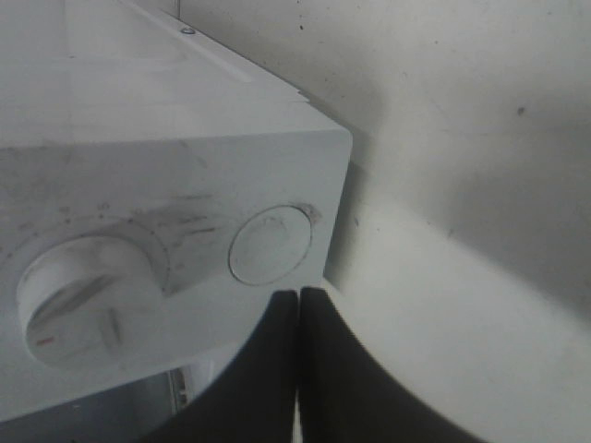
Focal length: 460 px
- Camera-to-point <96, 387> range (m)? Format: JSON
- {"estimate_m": 0.162}
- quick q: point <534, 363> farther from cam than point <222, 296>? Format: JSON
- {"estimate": false}
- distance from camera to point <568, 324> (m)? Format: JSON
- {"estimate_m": 0.130}
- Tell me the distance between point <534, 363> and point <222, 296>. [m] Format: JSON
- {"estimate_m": 0.104}
